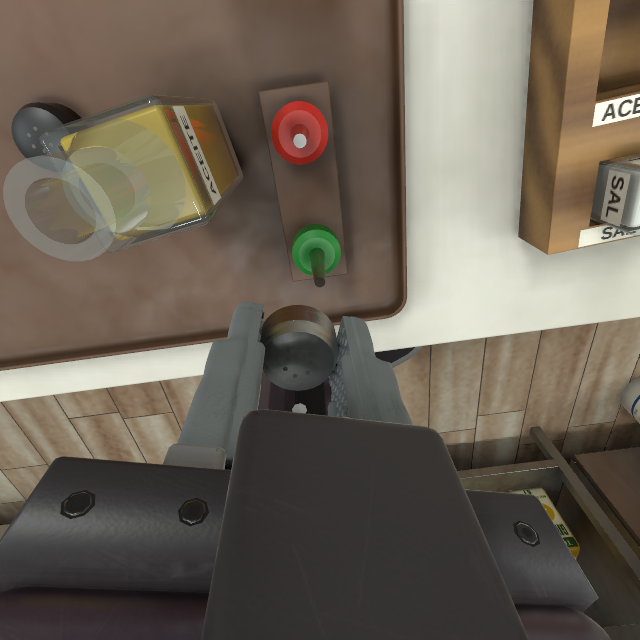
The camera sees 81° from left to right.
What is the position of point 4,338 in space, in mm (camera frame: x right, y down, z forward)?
(-220, 13, 260)

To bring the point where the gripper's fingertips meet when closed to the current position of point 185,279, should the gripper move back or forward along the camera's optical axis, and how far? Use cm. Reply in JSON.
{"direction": "forward", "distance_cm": 8.6}

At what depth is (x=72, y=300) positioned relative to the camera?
0.813 ft

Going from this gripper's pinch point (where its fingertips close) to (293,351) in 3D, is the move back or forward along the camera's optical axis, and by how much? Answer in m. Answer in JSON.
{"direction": "back", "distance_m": 0.020}

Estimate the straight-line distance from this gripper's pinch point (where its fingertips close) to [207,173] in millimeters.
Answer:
73

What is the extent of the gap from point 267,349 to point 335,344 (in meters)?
0.026

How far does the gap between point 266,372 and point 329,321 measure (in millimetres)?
32

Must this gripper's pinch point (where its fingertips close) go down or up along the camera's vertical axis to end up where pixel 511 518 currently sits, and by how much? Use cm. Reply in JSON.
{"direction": "down", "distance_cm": 3.1}

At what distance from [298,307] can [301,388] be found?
3.2 cm

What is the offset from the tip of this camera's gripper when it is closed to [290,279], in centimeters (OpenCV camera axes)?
(-1.0, -3.4, 9.0)

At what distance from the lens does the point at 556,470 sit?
1.440 metres

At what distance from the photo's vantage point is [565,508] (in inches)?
61.92

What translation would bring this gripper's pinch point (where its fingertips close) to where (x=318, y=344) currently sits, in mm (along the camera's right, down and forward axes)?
(9, 2, -20)

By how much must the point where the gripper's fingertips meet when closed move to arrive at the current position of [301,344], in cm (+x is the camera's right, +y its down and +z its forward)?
(0.2, 0.2, -2.1)

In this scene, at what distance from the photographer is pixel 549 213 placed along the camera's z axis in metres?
0.205

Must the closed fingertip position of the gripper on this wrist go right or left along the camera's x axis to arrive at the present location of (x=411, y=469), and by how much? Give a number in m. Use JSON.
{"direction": "right", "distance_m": 0.022}

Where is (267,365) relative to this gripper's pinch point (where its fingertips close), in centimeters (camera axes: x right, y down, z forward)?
(-1.1, 1.0, -1.6)

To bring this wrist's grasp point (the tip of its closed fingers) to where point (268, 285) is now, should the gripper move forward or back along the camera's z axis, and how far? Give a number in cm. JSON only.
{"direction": "forward", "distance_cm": 9.1}

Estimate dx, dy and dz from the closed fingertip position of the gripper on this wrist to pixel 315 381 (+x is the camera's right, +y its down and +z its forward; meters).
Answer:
(0.007, 0.017, -0.012)

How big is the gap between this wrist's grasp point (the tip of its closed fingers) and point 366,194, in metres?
0.111
